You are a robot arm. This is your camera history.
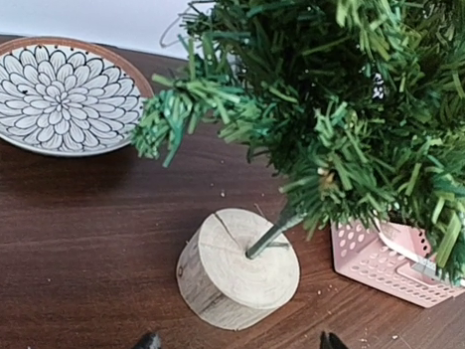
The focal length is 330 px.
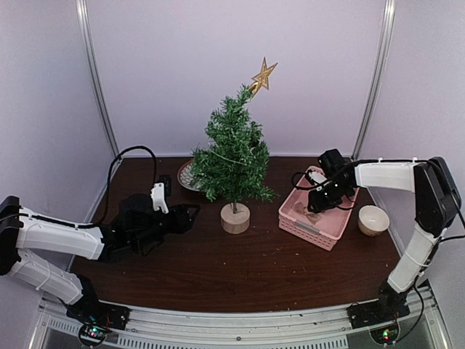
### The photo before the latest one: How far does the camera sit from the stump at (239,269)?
around 247 mm

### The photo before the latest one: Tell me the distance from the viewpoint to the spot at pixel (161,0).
around 479 mm

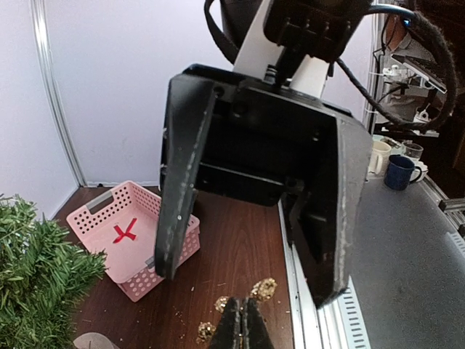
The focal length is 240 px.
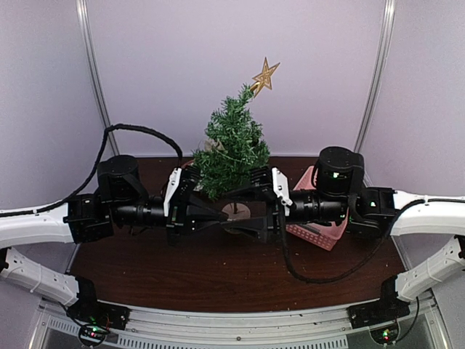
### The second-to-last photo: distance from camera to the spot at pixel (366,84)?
around 601 mm

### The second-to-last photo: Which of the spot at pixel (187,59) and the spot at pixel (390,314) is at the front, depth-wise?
the spot at pixel (390,314)

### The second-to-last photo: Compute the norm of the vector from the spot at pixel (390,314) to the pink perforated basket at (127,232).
around 612 mm

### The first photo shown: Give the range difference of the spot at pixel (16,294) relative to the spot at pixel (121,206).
around -99 mm

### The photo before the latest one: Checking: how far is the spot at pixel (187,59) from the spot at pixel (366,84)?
around 513 mm

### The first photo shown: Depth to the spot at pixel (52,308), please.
around 203 mm

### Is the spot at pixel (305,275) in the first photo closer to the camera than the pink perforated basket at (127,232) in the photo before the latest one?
yes

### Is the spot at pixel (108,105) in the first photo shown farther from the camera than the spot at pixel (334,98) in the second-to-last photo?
no

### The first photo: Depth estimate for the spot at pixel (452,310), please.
around 433 mm

